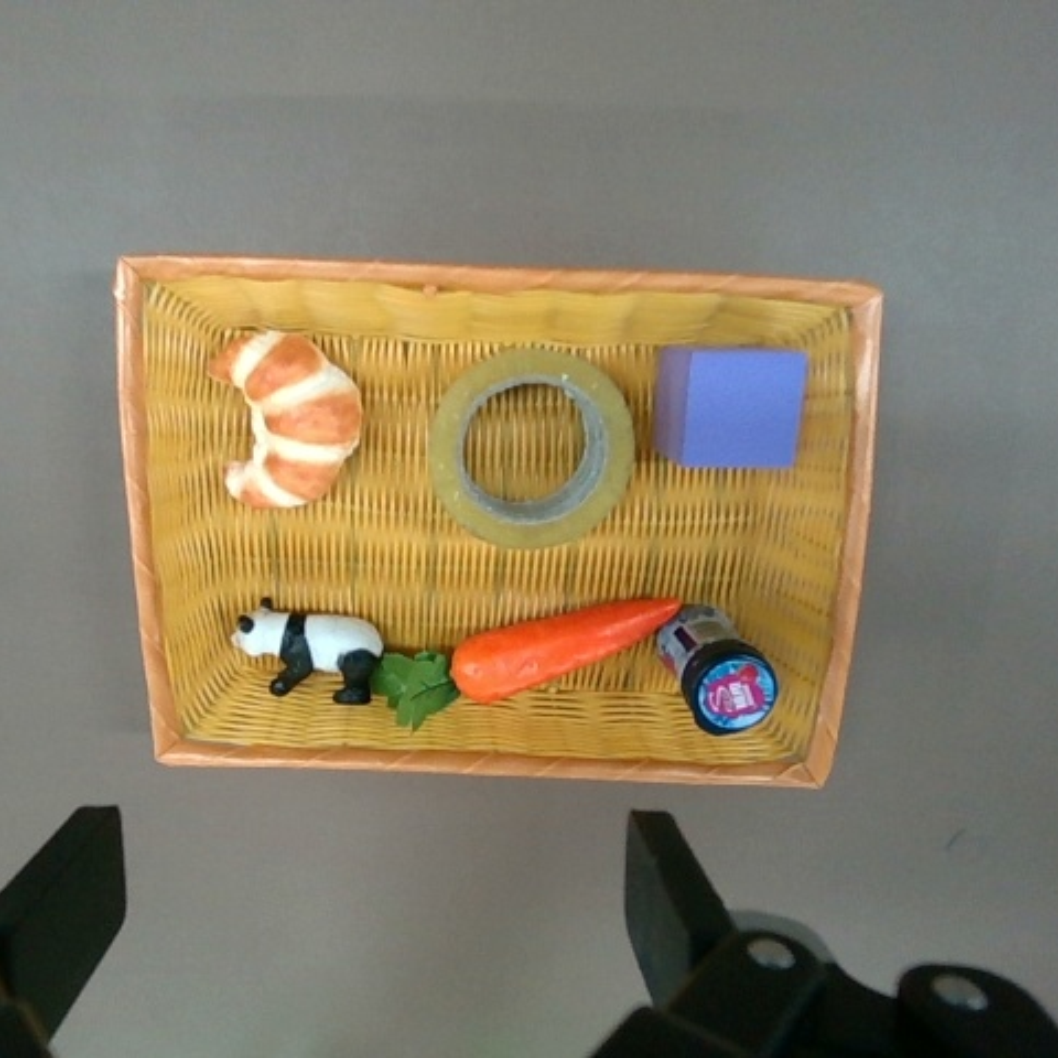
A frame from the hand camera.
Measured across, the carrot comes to 3.3 cm.
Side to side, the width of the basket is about 27.7 cm.
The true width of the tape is 11.1 cm.
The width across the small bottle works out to 4.2 cm.
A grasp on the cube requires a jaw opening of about 7.4 cm.
